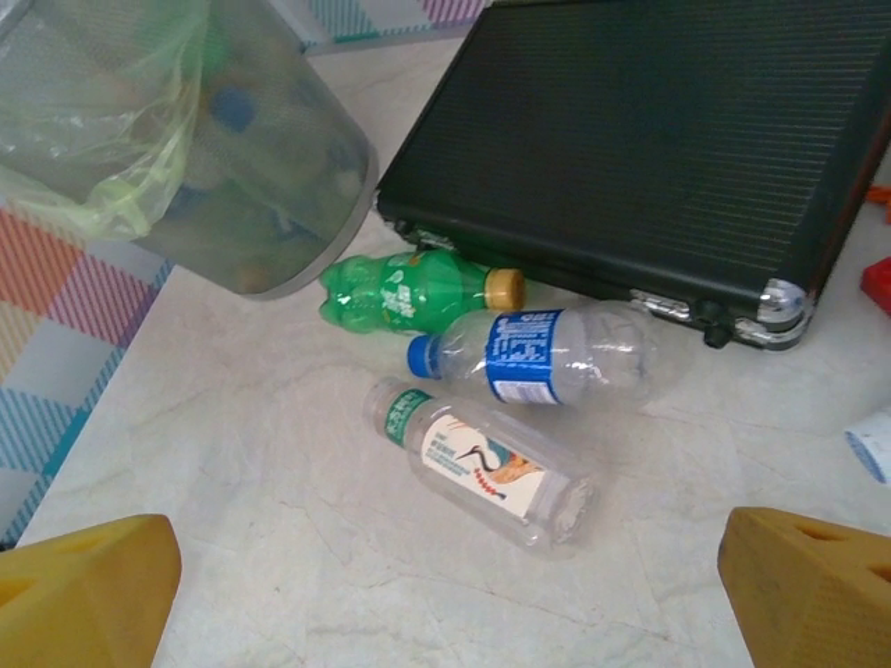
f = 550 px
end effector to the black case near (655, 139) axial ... 263 millimetres.
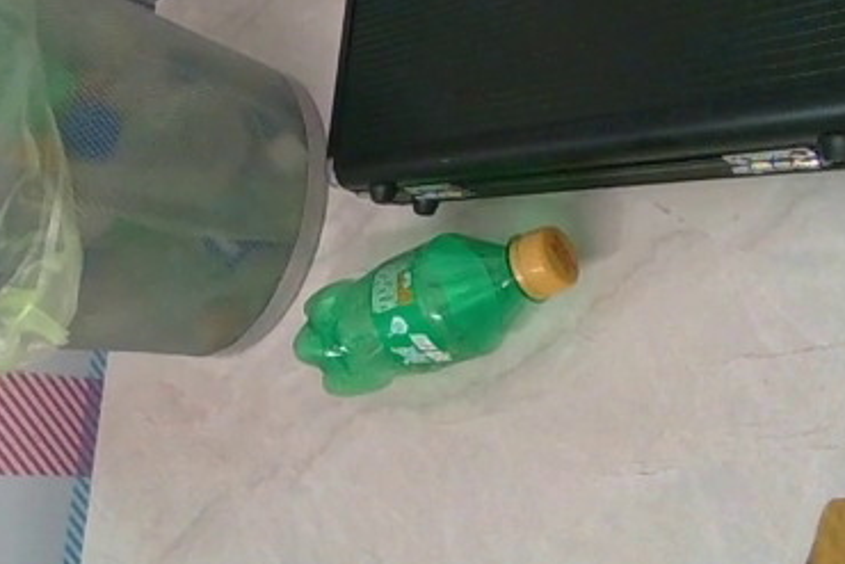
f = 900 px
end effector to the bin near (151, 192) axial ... 381 millimetres.
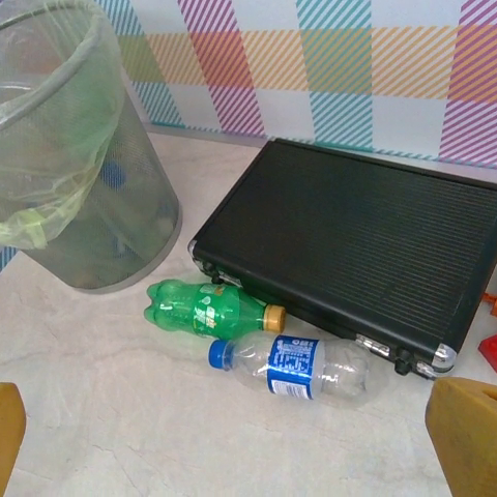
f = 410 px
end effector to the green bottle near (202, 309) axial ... 295 millimetres.
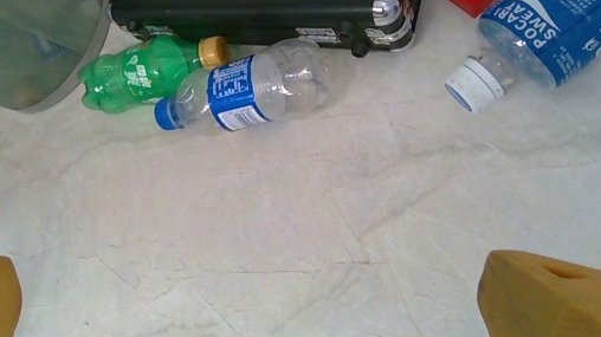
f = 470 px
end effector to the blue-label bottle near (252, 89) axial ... 254 millimetres.
